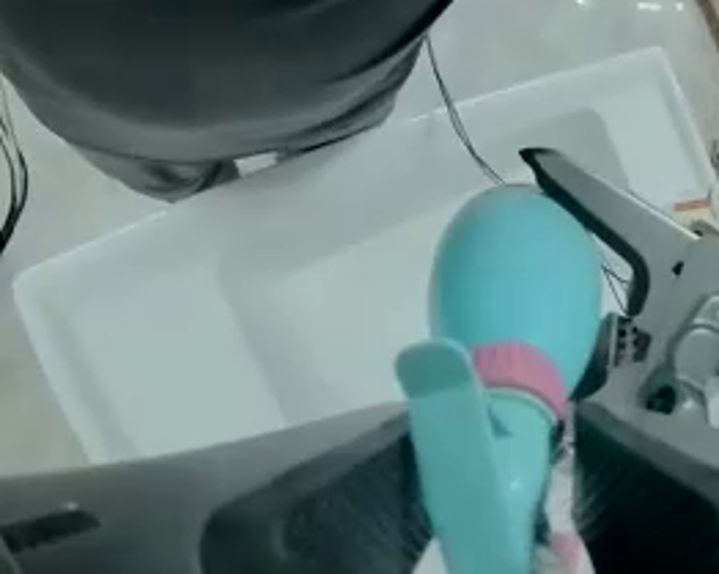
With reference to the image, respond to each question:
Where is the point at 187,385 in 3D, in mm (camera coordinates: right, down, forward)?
(-190, 110, 479)

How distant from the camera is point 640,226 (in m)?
0.145

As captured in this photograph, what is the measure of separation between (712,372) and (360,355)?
41.7 cm

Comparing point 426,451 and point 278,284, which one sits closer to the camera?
point 426,451

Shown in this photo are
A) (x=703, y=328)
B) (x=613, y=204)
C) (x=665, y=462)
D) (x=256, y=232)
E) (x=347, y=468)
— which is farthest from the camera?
(x=256, y=232)

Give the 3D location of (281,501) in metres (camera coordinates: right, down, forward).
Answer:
(-0.015, 0.038, 0.075)

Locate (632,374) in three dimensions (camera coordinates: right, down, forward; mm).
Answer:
(117, 45, 158)

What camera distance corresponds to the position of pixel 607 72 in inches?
21.89

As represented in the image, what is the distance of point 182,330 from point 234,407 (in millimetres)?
102

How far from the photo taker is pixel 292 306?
49.3cm

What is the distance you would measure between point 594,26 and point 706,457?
2.094 meters

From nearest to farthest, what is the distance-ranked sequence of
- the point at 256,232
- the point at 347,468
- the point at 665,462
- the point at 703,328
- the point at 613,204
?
the point at 665,462 < the point at 347,468 < the point at 703,328 < the point at 613,204 < the point at 256,232

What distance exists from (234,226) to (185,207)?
0.056 meters

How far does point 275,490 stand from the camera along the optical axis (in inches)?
3.09

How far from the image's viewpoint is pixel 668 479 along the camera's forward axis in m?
0.059

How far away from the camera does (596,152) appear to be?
56.1 centimetres

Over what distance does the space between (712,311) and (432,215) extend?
0.412 metres

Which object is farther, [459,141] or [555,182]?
[459,141]

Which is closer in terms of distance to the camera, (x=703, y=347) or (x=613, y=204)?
(x=703, y=347)

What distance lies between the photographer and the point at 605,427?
0.083 meters

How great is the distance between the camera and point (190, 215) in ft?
1.505

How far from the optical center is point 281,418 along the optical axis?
1.670ft

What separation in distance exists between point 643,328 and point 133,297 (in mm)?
471
